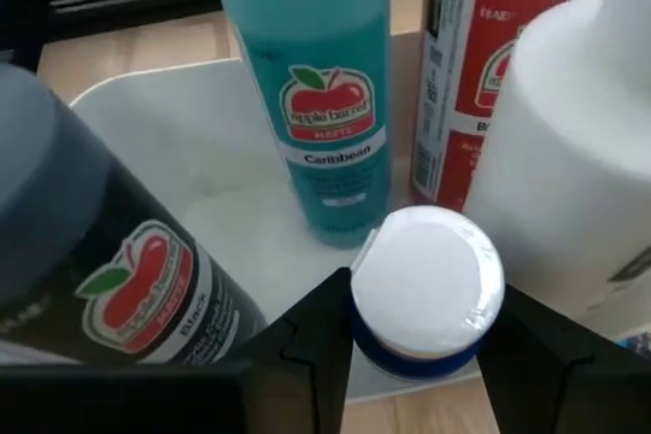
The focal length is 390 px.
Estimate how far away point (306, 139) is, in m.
0.14
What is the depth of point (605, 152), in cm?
5.9
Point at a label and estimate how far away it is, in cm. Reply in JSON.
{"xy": [475, 28], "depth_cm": 12.3}
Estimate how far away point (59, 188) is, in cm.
6.9
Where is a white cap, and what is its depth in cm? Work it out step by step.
Pixel: (427, 282)
Endpoints: (374, 230), (480, 336)
Size in pixels = sqrt((480 - 374)^2 + (336 - 230)^2) = 150 px
Real size ≈ 2.7 cm
Depth = focal length * real size / size in pixels = 390 * 2.7 / 150 = 7.0 cm
